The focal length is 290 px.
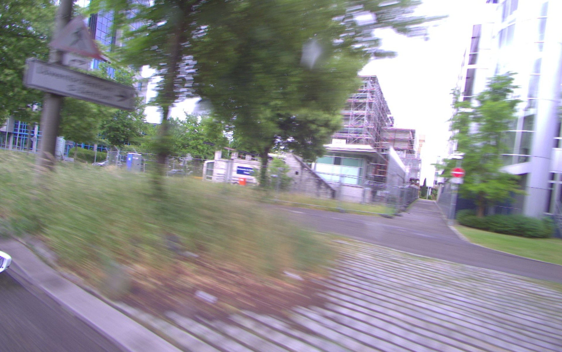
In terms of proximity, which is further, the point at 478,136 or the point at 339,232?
the point at 478,136

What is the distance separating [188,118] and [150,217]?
142ft

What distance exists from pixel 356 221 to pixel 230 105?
25.1ft

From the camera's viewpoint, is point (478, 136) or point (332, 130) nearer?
point (332, 130)

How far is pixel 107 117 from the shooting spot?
12.6 metres

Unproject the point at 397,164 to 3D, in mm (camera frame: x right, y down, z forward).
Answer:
(13975, -2241, 34993)

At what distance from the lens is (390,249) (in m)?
7.29

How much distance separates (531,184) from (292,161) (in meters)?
18.1

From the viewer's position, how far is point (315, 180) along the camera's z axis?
89.7ft

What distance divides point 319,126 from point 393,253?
932cm

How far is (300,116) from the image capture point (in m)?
6.99

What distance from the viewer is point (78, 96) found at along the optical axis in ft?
18.0

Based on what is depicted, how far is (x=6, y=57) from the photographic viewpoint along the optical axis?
1036 cm

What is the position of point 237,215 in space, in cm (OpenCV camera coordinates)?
(-78, 52, 498)

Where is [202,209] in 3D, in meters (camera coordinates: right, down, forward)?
(-1.47, 0.45, 5.33)

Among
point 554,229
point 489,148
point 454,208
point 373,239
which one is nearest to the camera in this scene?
point 373,239

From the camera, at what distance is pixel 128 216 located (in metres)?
4.59

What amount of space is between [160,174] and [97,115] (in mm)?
9014

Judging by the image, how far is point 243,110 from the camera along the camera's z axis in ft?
21.5

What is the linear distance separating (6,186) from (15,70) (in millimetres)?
6590

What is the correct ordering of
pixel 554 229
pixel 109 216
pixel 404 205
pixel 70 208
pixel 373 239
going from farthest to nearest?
pixel 404 205 > pixel 554 229 > pixel 373 239 > pixel 109 216 > pixel 70 208

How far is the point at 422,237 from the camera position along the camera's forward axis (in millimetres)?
10020
